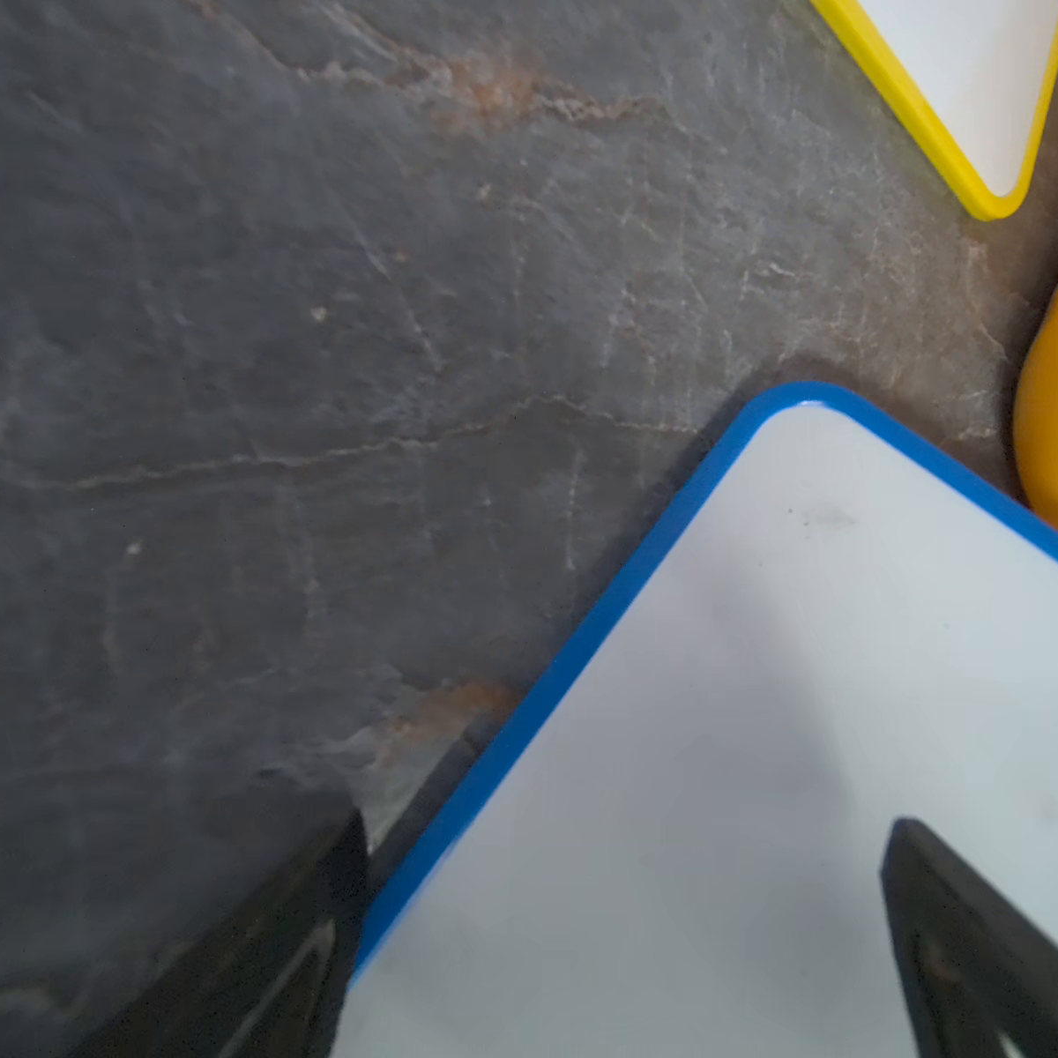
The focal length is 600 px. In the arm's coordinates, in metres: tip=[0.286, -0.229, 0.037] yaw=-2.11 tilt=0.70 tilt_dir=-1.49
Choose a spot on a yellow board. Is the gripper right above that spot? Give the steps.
Yellow board: at (989, 204)
Going straight down, the gripper lands at: (545, 798)
Gap right in the image ~ 0.145 m
Gap up in the image ~ 0.131 m
Image right, in the arm's axes = (cos(yaw), sin(yaw)) = (cos(-2.11), sin(-2.11)) = (-0.513, -0.858)
Image up, in the arm's axes = (-sin(yaw), cos(yaw)) = (0.858, -0.513)
Move = gap right * image right + gap up * image up = 0.145 * (-0.513, -0.858) + 0.131 * (0.858, -0.513) = (0.038, -0.192) m
New position = tip + move = (0.286, -0.229) + (0.038, -0.192) = (0.324, -0.421) m
Distance to move = sqrt(0.038**2 + (-0.192)**2) = 0.196 m
Lined up (within 0.02 m)? 0.196 >= 0.02, so no
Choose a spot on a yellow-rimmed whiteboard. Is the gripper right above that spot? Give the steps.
Yellow-rimmed whiteboard: at (960, 60)
Going straight down, the gripper lands at: (545, 798)
Gap right in the image ~ 0.127 m
Gap up in the image ~ 0.163 m
Image right, in the arm's axes = (cos(yaw), sin(yaw)) = (cos(-2.11), sin(-2.11)) = (-0.513, -0.858)
Image up, in the arm's axes = (-sin(yaw), cos(yaw)) = (0.858, -0.513)
Move = gap right * image right + gap up * image up = 0.127 * (-0.513, -0.858) + 0.163 * (0.858, -0.513) = (0.075, -0.193) m
New position = tip + move = (0.286, -0.229) + (0.075, -0.193) = (0.361, -0.422) m
Distance to move = sqrt(0.075**2 + (-0.193)**2) = 0.207 m
Lined up (within 0.02 m)? 0.207 >= 0.02, so no
